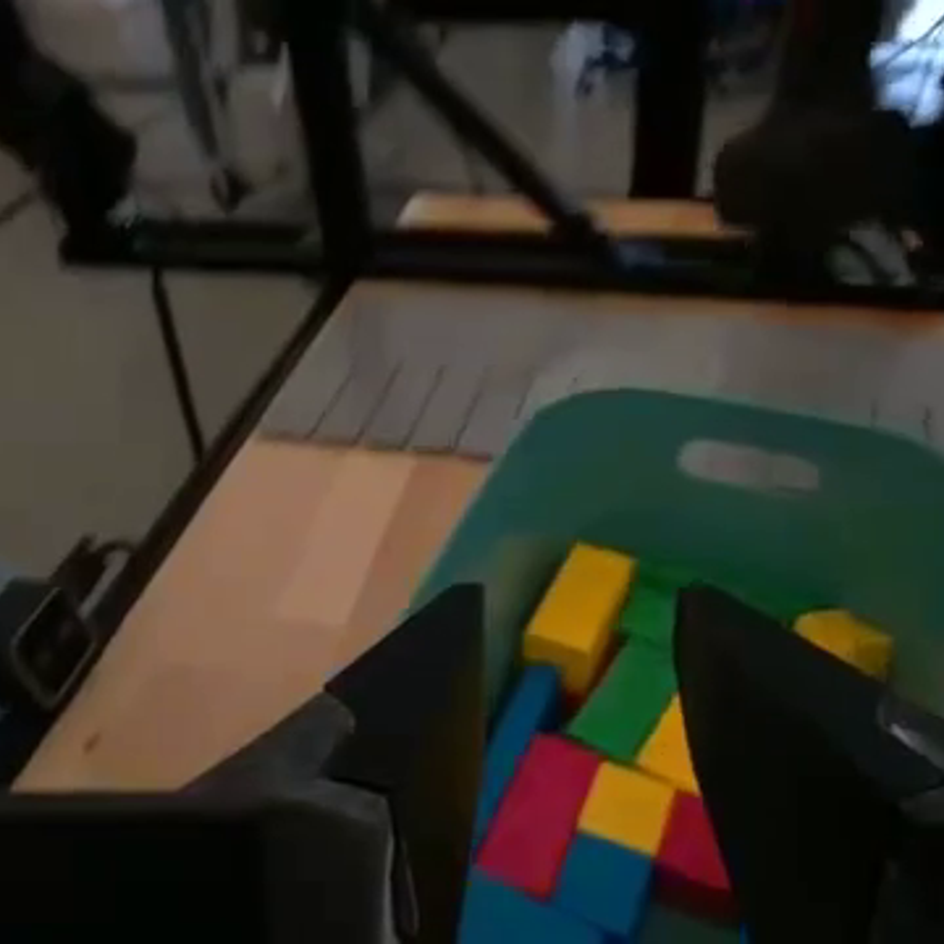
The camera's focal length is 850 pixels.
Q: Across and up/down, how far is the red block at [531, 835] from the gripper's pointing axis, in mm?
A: 1 mm right and 178 mm down
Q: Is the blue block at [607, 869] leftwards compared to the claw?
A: Nope
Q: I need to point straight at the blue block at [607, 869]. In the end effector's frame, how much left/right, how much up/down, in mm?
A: 27 mm right and 182 mm down
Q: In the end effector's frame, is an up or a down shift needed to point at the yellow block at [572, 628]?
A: Down
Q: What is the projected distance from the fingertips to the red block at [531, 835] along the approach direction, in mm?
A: 150 mm
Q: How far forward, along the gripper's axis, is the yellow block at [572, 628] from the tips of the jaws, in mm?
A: 227 mm
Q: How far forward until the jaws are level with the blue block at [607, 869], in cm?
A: 13.8 cm
